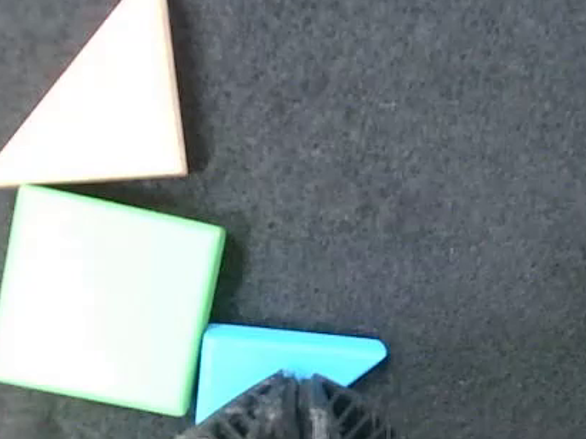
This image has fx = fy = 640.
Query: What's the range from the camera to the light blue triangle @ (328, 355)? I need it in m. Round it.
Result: 0.13 m
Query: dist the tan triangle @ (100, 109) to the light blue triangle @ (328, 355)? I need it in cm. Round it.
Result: 6 cm
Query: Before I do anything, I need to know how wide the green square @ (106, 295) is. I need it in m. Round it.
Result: 0.04 m
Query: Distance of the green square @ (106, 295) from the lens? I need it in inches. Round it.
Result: 5 in
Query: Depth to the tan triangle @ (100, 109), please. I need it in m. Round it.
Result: 0.12 m
